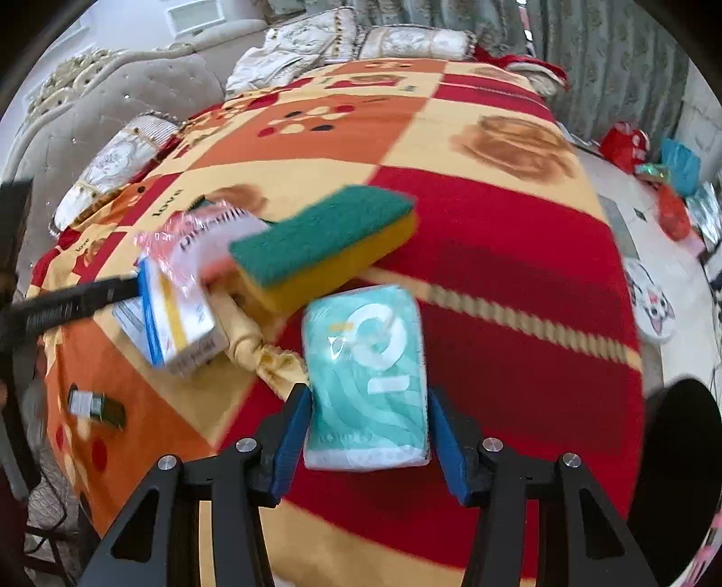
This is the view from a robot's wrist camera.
Would the gripper, opening to 20 millimetres, be too small for the teal tissue pack located at (368, 375)? Answer yes or no.

yes

I need the image direction: is the sponge located at (325, 244) up or down from the teal tissue pack located at (368, 375) in this shot?

up

